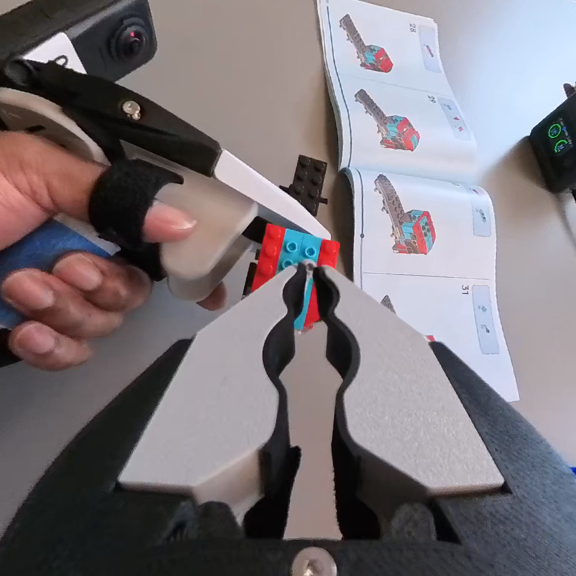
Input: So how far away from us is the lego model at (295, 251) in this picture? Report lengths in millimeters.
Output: About 169 millimeters
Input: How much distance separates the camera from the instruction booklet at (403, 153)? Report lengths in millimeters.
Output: About 315 millimeters
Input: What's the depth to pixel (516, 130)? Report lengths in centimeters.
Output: About 39.0 centimeters
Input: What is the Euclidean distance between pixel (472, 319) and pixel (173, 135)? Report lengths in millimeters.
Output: About 247 millimeters
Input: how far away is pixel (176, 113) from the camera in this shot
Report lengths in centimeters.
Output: About 29.0 centimeters
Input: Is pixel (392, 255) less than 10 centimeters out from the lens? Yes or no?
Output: No
